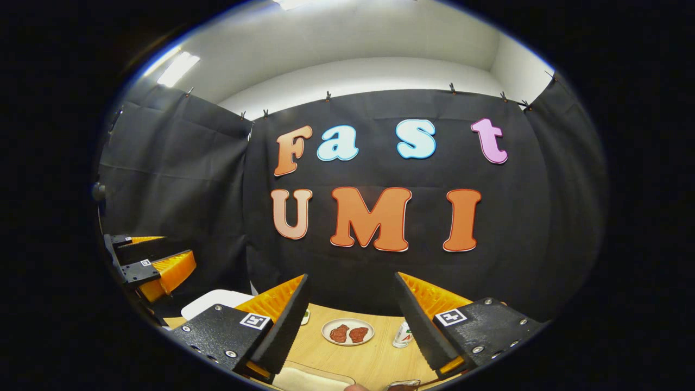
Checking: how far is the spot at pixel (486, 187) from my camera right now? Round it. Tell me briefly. About 60cm.
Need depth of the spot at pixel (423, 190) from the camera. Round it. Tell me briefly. Estimated at 70cm.
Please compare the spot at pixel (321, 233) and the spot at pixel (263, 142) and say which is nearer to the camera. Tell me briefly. The spot at pixel (321, 233), it seems.
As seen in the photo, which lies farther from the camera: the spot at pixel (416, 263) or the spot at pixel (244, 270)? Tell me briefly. It's the spot at pixel (244, 270).
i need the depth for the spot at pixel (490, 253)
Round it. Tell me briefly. 56cm from the camera.
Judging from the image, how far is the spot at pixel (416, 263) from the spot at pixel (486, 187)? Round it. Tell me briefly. Best guess: 50cm.
